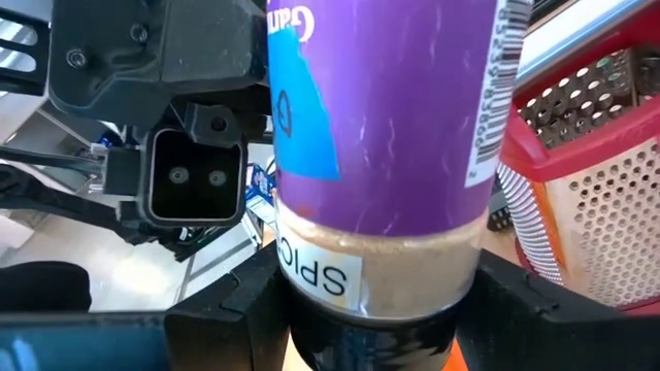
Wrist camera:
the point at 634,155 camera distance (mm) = 176
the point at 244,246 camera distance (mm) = 2393
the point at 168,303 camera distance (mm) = 2582
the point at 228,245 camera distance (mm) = 2546
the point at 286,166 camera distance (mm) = 73
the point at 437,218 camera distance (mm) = 66
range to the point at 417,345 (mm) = 78
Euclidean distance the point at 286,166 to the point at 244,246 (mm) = 2437
